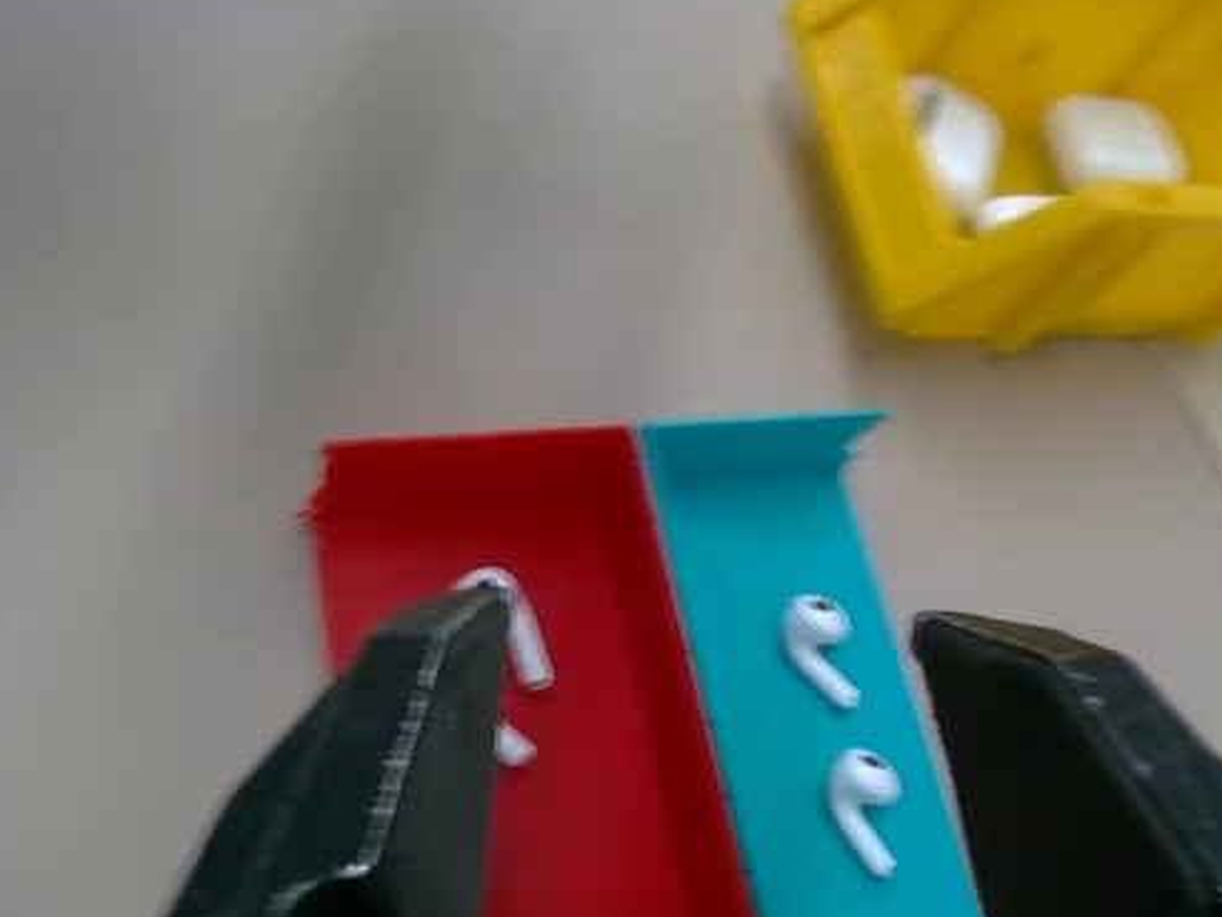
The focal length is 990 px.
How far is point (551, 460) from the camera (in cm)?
22.3
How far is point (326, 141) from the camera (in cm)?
26.3
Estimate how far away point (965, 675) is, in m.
0.09
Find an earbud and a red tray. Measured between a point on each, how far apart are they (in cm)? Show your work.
Earbud: pixel (815, 620), depth ~ 24.2 cm
Red tray: pixel (615, 888), depth ~ 20.9 cm
Offset in the image plane ~ 7.3 cm
Depth offset = 24.2 - 20.9 = 3.3 cm
Straight-line distance = sqrt(offset in the image plane**2 + depth offset**2) = sqrt(7.3**2 + 3.3**2) = 8.0 cm
